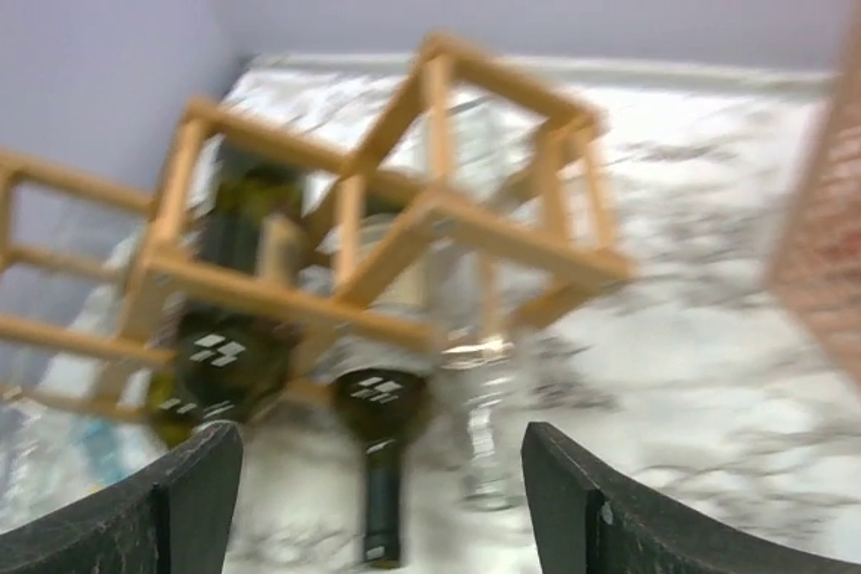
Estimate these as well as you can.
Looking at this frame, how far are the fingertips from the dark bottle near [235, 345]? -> 24.2 cm.
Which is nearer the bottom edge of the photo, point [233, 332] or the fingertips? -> The fingertips.
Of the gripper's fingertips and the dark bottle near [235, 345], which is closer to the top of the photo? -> The dark bottle near [235, 345].
